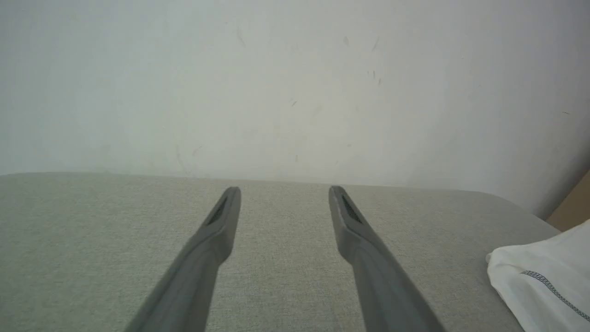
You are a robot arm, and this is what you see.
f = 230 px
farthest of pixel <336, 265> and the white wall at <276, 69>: the white wall at <276, 69>
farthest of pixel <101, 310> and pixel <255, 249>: pixel <255, 249>
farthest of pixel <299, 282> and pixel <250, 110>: pixel <250, 110>
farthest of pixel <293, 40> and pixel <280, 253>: pixel <293, 40>
